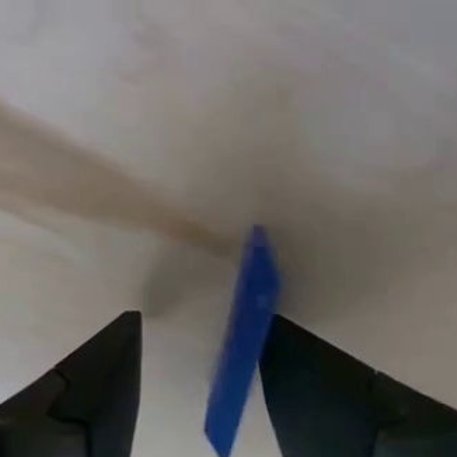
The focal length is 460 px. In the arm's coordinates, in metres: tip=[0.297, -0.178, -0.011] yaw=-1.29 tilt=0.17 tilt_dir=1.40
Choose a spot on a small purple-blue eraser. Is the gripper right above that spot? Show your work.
Small purple-blue eraser: pixel (255, 295)
Going straight down, the gripper lands at: (209, 335)
Offset right in the picture ≈ 0.010 m
Offset up in the picture ≈ 0.013 m
Picture right, in the arm's axes = (cos(yaw), sin(yaw)) = (cos(-1.29), sin(-1.29)) = (0.277, -0.961)
Picture up, in the arm's axes = (-sin(yaw), cos(yaw)) = (0.961, 0.277)
Move = offset right · picture right + offset up · picture up = 0.010 · (0.277, -0.961) + 0.013 · (0.961, 0.277) = (0.015, -0.006) m
Goal = tip + move = (0.297, -0.178) + (0.015, -0.006) = (0.312, -0.184) m
Distance to move = √(0.015² + (-0.006)²) = 0.016 m
Lined up (within 0.02 m)? 0.016 < 0.02, so yes
